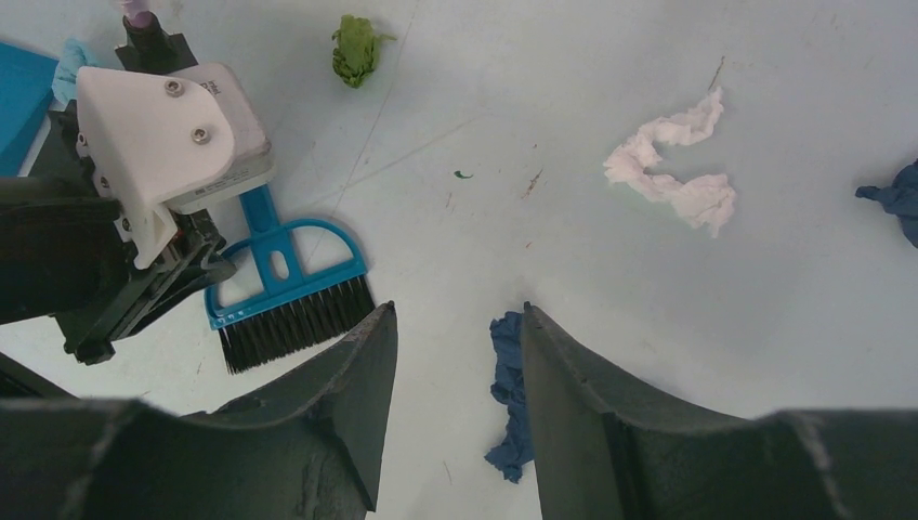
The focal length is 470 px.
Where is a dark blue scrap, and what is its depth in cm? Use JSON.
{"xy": [511, 454], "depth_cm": 28.4}
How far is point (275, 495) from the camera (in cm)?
5.6
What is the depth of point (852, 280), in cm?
28.7
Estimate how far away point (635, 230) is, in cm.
29.8
